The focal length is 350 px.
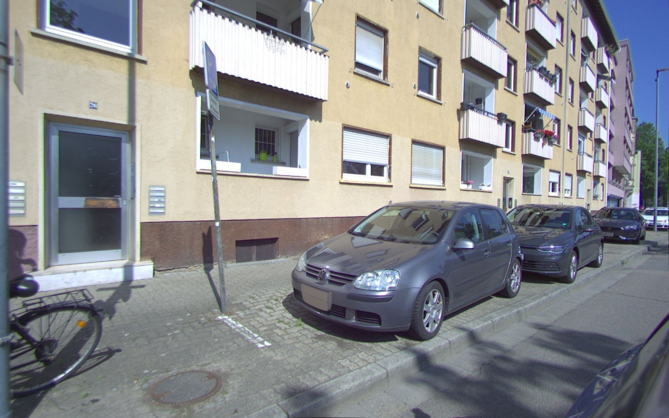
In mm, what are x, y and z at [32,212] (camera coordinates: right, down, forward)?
(-4187, 101, 4861)

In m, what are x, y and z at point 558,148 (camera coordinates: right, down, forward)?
(12.61, -3.02, 19.12)

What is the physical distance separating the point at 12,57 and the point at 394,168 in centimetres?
879

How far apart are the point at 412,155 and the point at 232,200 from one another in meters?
6.00

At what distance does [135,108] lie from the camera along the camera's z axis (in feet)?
18.6

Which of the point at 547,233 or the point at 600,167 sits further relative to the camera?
the point at 600,167

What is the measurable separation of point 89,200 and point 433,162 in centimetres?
950

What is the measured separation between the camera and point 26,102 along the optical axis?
189 inches

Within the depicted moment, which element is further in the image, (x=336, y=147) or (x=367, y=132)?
(x=367, y=132)

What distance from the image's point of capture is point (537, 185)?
18.1m

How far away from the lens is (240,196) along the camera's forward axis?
6.91 meters

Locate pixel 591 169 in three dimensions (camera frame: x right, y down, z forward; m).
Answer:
(17.58, -2.30, 23.24)

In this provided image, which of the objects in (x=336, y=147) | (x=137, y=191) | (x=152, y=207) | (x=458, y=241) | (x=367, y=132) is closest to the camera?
(x=458, y=241)

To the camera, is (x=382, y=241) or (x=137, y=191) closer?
(x=382, y=241)

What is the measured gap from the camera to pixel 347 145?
29.3 feet

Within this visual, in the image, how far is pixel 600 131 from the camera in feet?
86.1

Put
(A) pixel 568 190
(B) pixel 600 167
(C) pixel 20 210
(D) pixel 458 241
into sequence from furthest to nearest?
(B) pixel 600 167 → (A) pixel 568 190 → (C) pixel 20 210 → (D) pixel 458 241

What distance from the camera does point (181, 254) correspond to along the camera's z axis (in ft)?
20.3

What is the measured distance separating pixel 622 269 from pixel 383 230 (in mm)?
7934

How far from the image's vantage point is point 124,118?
5.56 m

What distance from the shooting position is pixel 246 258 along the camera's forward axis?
284 inches

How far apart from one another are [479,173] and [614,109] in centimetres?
3010

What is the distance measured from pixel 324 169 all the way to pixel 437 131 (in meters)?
5.08
